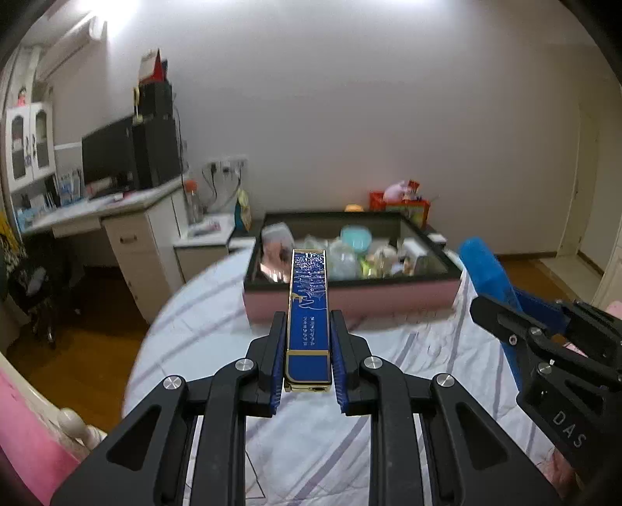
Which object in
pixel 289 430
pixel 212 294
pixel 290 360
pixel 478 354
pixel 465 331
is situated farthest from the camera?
pixel 212 294

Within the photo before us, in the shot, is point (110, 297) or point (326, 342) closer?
point (326, 342)

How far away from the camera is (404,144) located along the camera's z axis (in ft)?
4.12

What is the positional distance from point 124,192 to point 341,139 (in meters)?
1.26

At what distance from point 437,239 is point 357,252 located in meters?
1.03

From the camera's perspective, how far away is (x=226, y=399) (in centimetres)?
6.0

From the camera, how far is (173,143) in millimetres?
1070

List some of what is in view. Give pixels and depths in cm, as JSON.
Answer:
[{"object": "pink tray", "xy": [350, 302], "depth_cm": 27.0}, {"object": "highlighter", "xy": [486, 273], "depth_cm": 11.1}, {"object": "white desk", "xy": [117, 230], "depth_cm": 85.6}]

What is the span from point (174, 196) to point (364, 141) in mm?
1092

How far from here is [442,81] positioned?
1.03 metres

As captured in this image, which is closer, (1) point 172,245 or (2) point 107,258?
(1) point 172,245

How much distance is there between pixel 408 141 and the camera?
1.24m

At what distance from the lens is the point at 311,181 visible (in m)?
1.35

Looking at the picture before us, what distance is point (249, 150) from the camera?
1242 millimetres

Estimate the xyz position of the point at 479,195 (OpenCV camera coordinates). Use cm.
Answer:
(131.6, -45.8, 141.8)

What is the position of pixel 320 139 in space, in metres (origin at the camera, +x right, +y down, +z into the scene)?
(0.088, -0.656, 1.231)

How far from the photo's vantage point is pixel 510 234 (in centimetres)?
158.6

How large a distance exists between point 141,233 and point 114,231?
174mm
